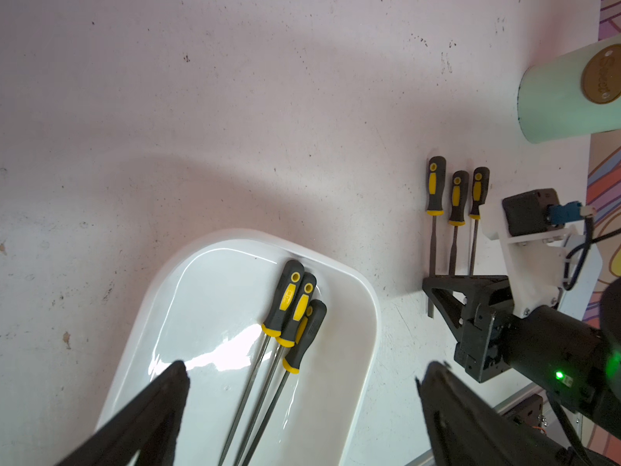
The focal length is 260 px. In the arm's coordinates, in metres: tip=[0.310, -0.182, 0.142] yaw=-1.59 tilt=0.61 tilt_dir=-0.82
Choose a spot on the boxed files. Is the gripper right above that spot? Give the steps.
Boxed files: pixel (295, 310)
Spot straight below the gripper: (231, 287)
Offset right in the image ~ 0.049 m
Offset up in the image ~ -0.022 m
Image right, in the arm's axes = (cos(yaw), sin(yaw)) = (cos(-1.59), sin(-1.59)) = (-0.019, -1.000)
Image up, in the arm's axes = (-sin(yaw), cos(yaw)) = (1.000, -0.019)
Move = offset right * image right + offset up * image up = 0.049 * (-0.019, -1.000) + (-0.022) * (1.000, -0.019) = (-0.023, -0.049) m
New position = tip + move = (0.310, -0.182) + (-0.023, -0.049) = (0.287, -0.231) m
Distance to move = sqrt((-0.023)**2 + (-0.049)**2) = 0.054 m
Lined up (within 0.02 m)? 0.054 >= 0.02, so no
